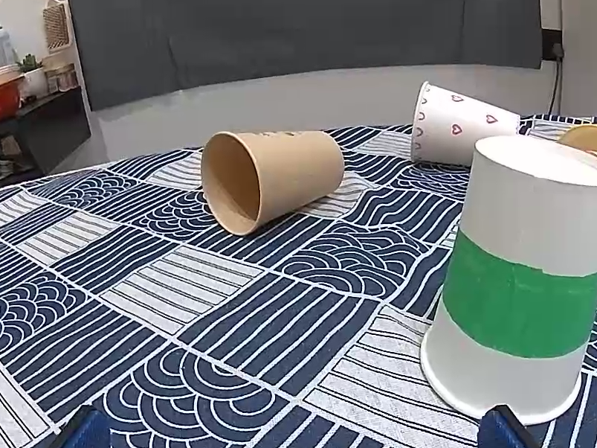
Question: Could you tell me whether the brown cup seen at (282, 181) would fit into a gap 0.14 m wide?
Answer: Yes

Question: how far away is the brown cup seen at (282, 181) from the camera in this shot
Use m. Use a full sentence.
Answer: The distance between the camera and the brown cup seen at (282, 181) comes out to 0.286 m.

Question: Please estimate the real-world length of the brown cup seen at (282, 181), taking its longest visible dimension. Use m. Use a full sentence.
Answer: The true length of the brown cup seen at (282, 181), not its pixel size, is 0.099 m.

